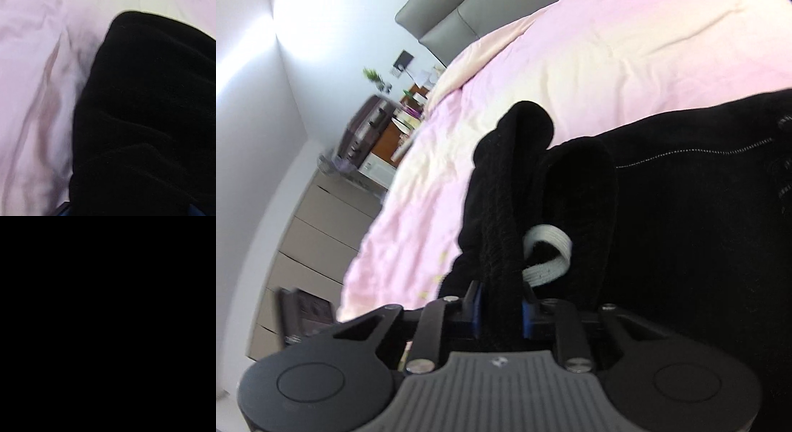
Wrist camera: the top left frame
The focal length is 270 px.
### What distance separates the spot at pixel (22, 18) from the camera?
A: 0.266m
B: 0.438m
A

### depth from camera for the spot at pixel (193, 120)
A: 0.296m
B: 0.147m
B

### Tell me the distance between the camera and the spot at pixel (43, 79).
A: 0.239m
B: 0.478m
A

